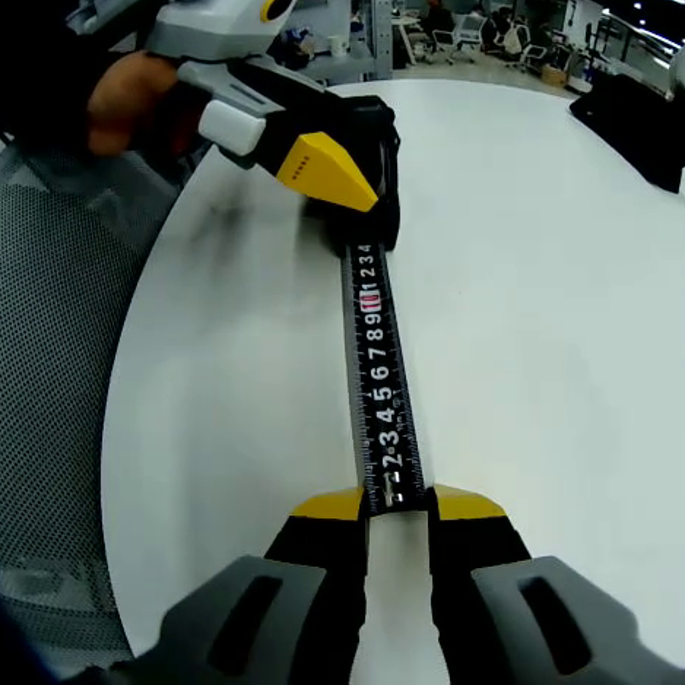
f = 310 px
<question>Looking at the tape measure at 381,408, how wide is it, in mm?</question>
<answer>24 millimeters.</answer>
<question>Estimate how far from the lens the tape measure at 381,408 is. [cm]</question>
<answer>12.7 centimeters.</answer>
